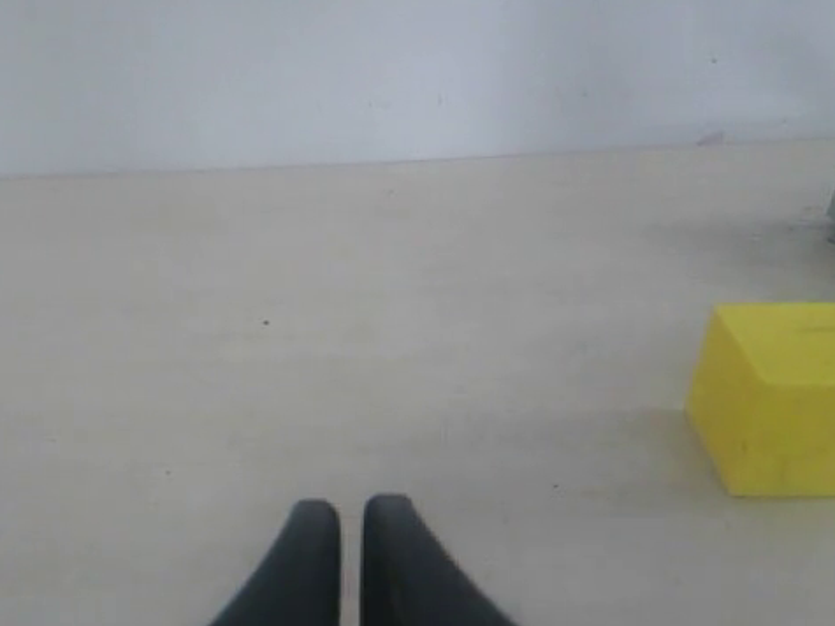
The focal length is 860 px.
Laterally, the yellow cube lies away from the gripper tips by 6.9in right.
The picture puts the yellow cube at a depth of 13.6in.
